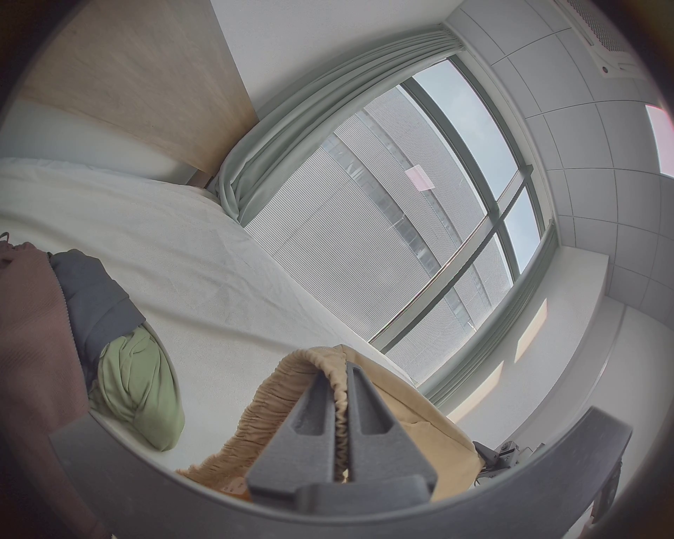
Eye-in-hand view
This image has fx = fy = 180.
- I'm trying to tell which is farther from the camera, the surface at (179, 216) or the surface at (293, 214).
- The surface at (293, 214) is the farther one.
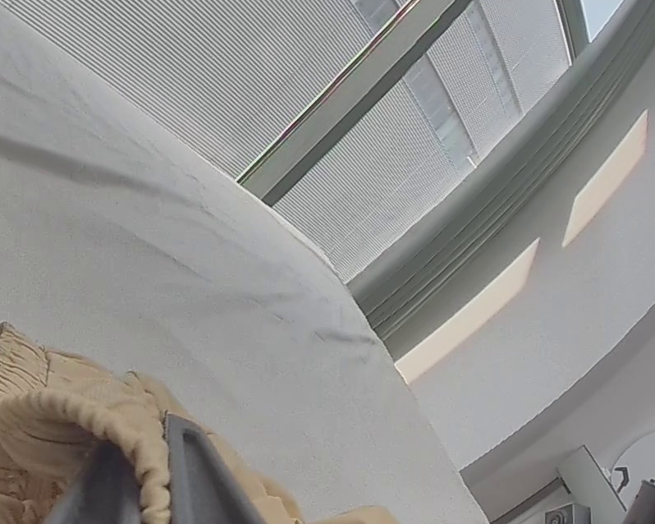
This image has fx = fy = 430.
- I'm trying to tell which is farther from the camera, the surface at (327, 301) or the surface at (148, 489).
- The surface at (327, 301) is the farther one.
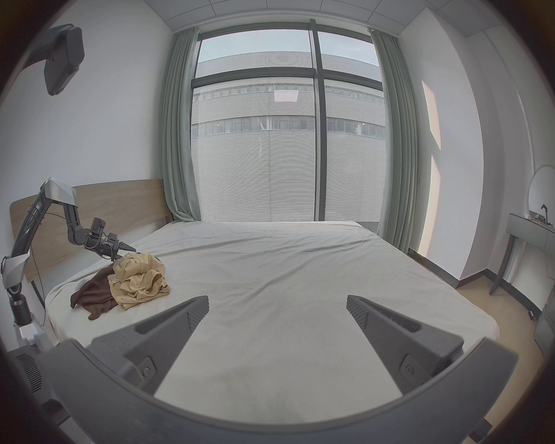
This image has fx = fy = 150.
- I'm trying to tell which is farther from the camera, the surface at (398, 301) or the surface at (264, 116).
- The surface at (264, 116) is the farther one.
